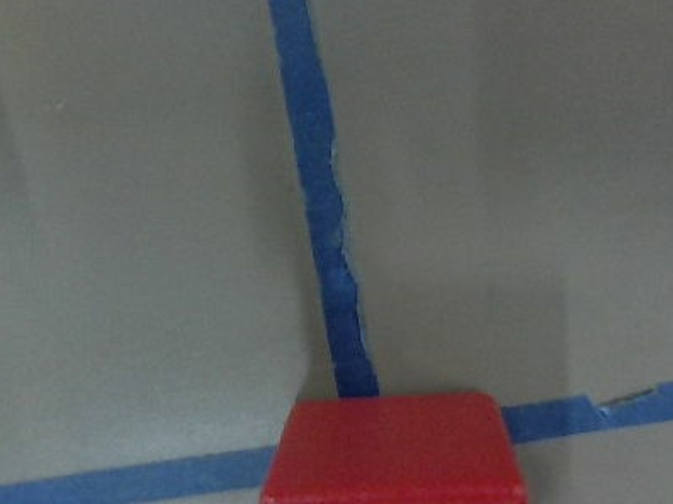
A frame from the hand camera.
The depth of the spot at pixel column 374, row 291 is 184 mm.
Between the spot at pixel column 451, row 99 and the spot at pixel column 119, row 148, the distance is 76 mm.
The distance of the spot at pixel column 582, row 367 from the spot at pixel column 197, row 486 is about 98 mm.
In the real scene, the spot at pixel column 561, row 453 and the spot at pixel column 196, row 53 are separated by 127 mm, point to point.
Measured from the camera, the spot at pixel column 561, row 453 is 188 mm away.
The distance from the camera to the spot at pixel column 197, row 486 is 197 mm.
